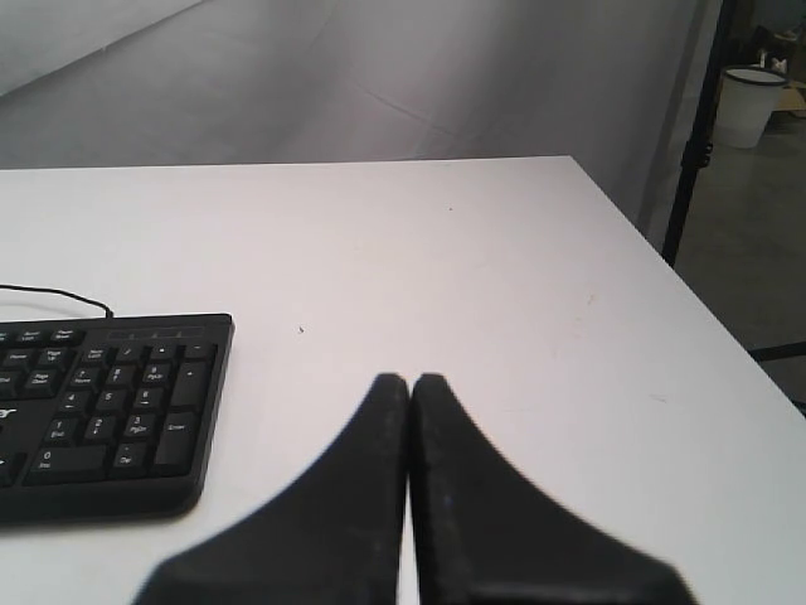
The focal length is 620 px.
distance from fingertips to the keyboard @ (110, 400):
271mm
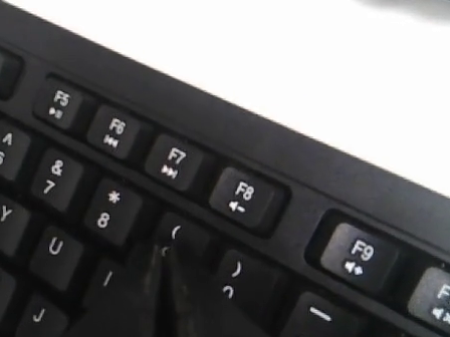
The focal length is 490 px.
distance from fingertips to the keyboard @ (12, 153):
62mm
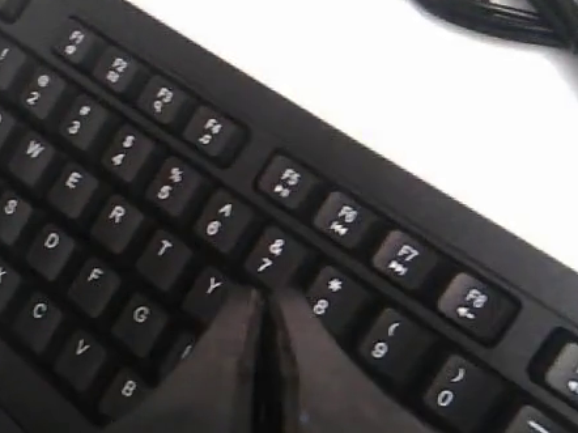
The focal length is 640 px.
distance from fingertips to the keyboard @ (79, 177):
105mm
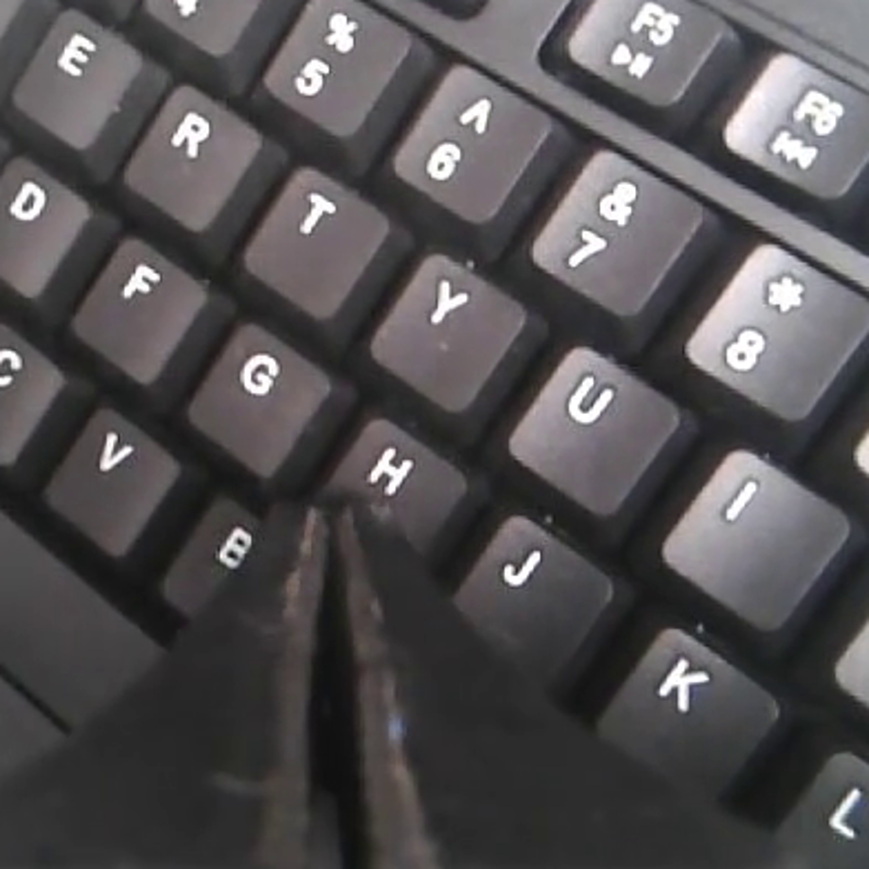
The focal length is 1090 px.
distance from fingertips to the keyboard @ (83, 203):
62mm
